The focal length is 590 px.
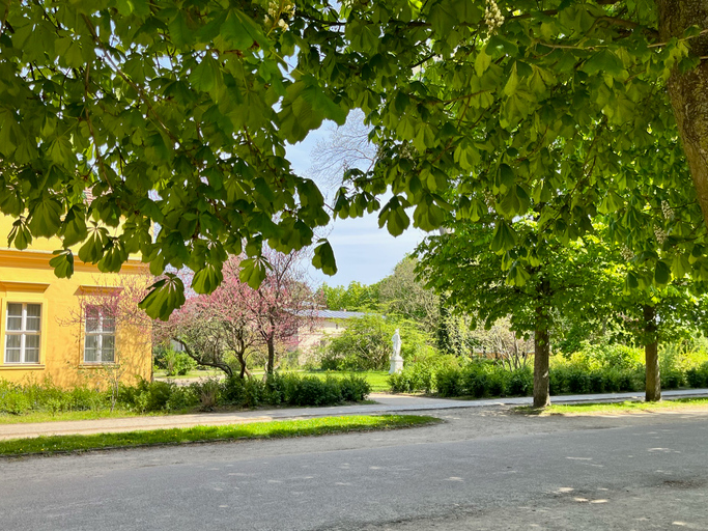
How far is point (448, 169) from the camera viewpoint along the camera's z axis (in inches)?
195

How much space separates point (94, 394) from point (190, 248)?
1325cm

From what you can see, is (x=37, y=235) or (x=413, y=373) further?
(x=413, y=373)

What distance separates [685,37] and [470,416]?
12105 millimetres

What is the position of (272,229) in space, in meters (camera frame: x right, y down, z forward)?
(-0.41, -0.18, 2.96)

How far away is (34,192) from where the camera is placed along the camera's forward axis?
3761 millimetres

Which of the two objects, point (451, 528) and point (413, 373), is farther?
point (413, 373)

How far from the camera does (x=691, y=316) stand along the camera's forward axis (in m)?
16.5

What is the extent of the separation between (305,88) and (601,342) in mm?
26746

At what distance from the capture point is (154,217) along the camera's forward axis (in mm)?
3316

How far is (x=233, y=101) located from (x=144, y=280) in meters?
16.6

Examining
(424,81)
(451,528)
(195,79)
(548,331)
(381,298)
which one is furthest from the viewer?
(381,298)

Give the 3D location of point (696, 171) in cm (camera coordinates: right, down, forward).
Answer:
(222, -61, 386)

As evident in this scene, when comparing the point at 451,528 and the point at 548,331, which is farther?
the point at 548,331

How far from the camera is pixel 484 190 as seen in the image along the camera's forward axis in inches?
239

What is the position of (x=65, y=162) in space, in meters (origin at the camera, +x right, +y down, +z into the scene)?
(-1.65, -0.59, 3.35)

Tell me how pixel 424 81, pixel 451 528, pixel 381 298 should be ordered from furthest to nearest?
1. pixel 381 298
2. pixel 424 81
3. pixel 451 528

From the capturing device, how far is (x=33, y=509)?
19.1ft

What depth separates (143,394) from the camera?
1441 centimetres

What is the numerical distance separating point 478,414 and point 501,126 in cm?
1128

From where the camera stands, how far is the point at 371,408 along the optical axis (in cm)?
1536

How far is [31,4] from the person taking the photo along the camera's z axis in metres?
2.45

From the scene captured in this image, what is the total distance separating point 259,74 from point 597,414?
15397 mm
